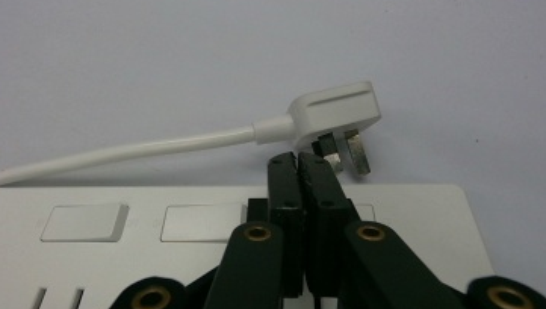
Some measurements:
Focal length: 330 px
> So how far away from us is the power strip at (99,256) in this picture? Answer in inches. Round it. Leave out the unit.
4
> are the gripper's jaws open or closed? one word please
closed
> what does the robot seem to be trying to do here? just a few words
plug in a power cord
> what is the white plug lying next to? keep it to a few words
a white power strip
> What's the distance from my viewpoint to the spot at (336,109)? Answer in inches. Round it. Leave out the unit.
5
